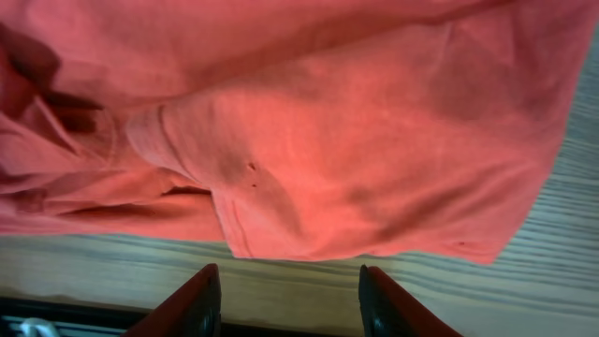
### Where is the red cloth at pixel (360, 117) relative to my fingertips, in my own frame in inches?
1.2 right, 1.2 up, 2.9 forward

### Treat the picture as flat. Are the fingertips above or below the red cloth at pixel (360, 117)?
below

